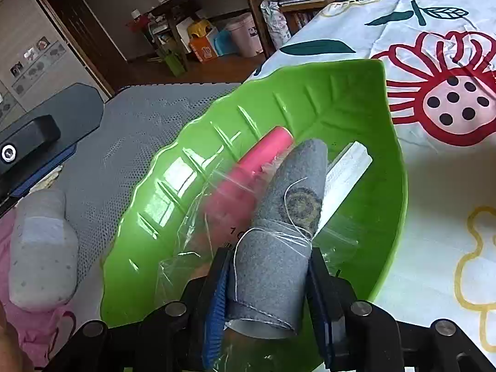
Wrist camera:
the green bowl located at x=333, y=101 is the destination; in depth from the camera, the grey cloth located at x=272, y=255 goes farther
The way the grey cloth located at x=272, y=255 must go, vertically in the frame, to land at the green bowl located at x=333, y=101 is up.
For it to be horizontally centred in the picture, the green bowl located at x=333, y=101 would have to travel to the left.
